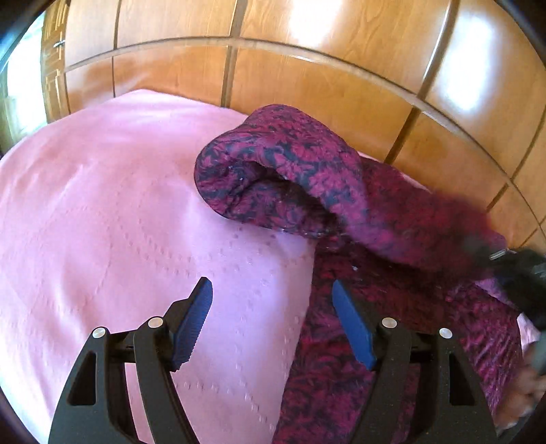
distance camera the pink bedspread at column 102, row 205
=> 6.3 in.
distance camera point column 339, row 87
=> 12.8 in.
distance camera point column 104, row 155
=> 8.2 in.
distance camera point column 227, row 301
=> 5.6 in.
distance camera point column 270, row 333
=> 5.2 in.
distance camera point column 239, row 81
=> 14.1 in.
